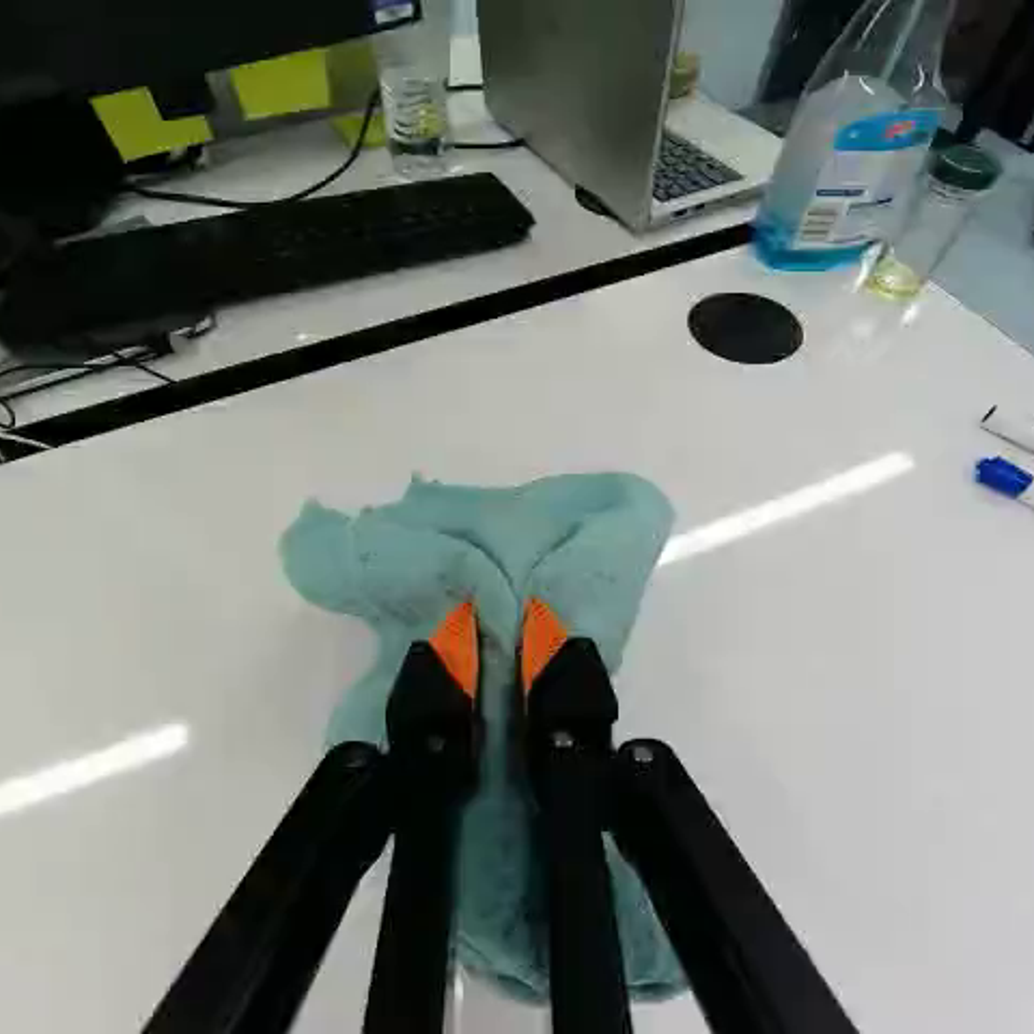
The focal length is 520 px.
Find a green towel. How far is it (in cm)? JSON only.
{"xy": [386, 565], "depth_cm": 18.1}
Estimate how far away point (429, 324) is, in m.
0.438
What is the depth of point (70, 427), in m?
0.379
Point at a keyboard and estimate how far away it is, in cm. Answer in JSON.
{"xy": [289, 255], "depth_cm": 42.5}
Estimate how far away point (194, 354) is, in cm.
40.7
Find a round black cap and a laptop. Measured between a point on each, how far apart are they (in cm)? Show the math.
Round black cap: at (746, 330), depth ≈ 41.7 cm
Laptop: at (580, 100), depth ≈ 45.8 cm
Gap in the image plane ≈ 25.9 cm
Depth gap = 45.8 - 41.7 = 4.1 cm
Straight-line distance = √(gap in the image plane² + depth gap²) = √(25.9² + 4.1²) = 26.2 cm
